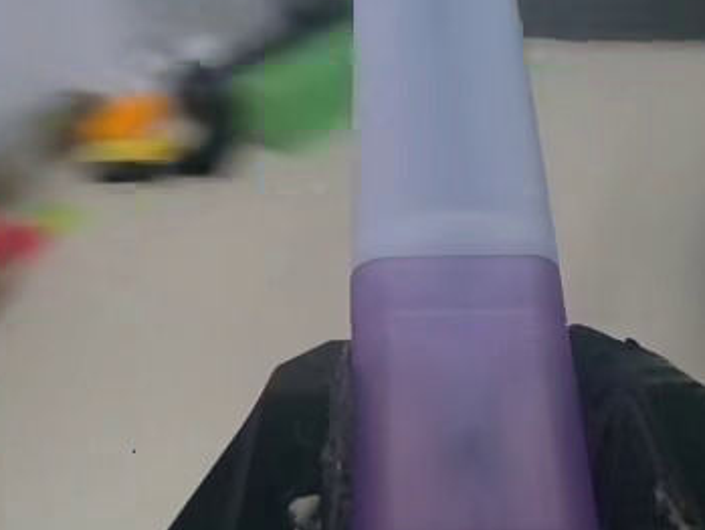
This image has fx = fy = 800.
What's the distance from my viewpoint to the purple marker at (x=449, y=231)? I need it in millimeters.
103 mm, roughly.
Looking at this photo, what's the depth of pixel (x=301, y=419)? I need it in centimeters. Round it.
Depth: 8 cm.
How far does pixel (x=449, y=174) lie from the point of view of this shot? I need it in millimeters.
Estimated at 109 mm.
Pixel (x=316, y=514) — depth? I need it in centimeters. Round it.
7 cm, roughly.
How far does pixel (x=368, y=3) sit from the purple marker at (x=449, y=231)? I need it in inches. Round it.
They're about 2 in apart.
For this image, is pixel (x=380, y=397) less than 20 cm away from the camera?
yes
